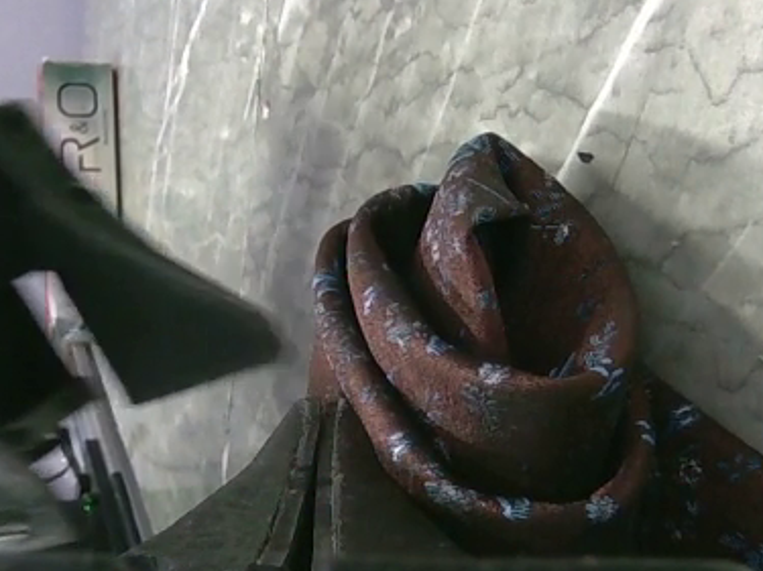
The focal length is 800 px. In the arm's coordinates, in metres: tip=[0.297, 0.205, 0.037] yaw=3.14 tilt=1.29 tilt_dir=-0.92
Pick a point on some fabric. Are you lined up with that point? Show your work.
Fabric: at (475, 303)
Where the gripper would land if lowered straight down: (462, 409)
Offset right in the image: about 0.048 m
Offset up in the image: about 0.021 m
Image right, in the arm's axes = (cos(yaw), sin(yaw)) = (cos(3.14), sin(3.14)) = (-1.000, 0.002)
Image up, in the arm's axes = (-sin(yaw), cos(yaw)) = (-0.002, -1.000)
Move = offset right * image right + offset up * image up = 0.048 * (-1.000, 0.002) + 0.021 * (-0.002, -1.000) = (-0.048, -0.021) m
Target = tip + move = (0.297, 0.205) + (-0.048, -0.021) = (0.249, 0.184) m
Distance to move = sqrt((-0.048)^2 + (-0.021)^2) = 0.052 m
Lined up (within 0.02 m)? 0.052 >= 0.02, so no
